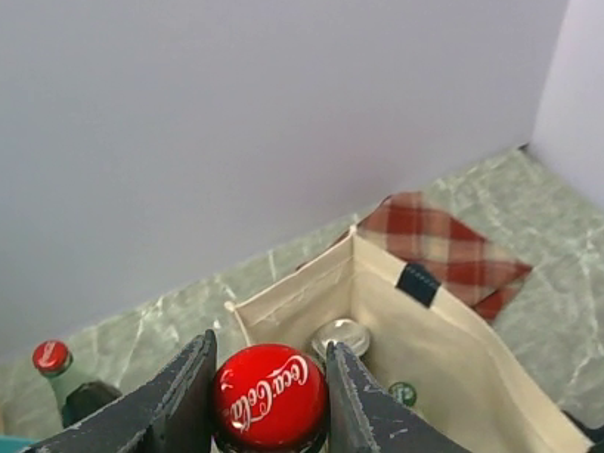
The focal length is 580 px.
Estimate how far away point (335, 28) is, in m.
0.69
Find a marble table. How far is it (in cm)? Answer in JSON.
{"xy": [595, 292], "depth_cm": 79.9}
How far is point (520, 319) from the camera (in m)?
0.78
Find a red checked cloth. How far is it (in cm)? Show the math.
Location: (448, 257)
Edges: (379, 205), (514, 297)
Span in the image = √((514 - 379)² + (297 - 205)²) = 163 px
Actual span ≈ 23.5 cm
Depth = focal length · actual span / span in the image = 580 · 23.5 / 163 = 83.6 cm
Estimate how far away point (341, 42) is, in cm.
70.4
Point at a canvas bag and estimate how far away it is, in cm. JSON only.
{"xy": [461, 368], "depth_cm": 53.8}
